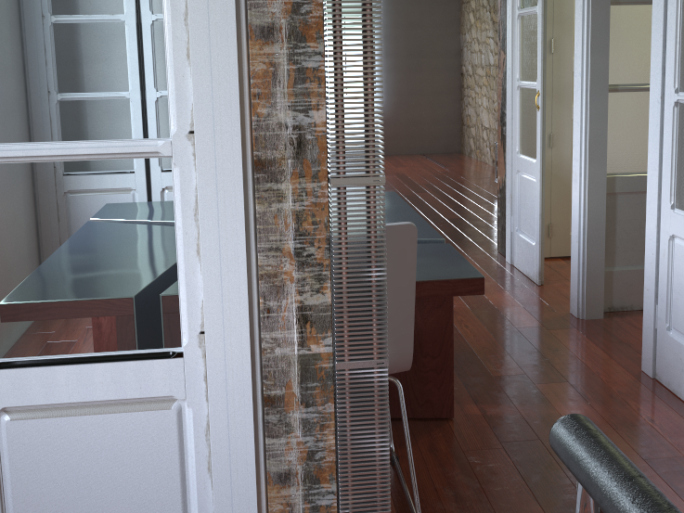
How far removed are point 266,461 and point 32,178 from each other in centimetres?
78

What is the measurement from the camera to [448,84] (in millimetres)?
11339

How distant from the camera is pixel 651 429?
9.80ft

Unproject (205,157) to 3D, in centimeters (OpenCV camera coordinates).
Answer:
(-28, -20, 168)

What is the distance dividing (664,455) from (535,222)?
7.29 ft

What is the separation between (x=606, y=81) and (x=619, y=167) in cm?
47

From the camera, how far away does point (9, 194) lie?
1682mm

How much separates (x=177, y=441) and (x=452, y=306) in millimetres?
1422

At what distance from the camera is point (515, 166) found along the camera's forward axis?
5.11m

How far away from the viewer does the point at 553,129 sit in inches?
206

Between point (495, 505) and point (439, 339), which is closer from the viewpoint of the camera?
point (495, 505)

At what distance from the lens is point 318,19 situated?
5.32 ft

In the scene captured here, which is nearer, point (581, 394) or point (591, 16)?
point (581, 394)

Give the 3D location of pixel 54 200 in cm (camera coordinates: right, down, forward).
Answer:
(-59, -11, 169)

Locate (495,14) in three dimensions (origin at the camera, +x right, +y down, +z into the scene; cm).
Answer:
(181, -285, 945)

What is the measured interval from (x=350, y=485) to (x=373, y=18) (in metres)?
1.00

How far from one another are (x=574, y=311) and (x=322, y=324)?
2782 millimetres

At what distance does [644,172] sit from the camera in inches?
164

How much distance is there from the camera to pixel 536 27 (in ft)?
15.0

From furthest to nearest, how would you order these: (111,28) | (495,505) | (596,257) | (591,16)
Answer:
(596,257), (591,16), (495,505), (111,28)

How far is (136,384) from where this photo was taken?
1.79 m

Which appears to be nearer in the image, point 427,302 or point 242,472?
point 242,472

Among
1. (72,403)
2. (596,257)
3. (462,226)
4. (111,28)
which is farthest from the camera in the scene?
(462,226)
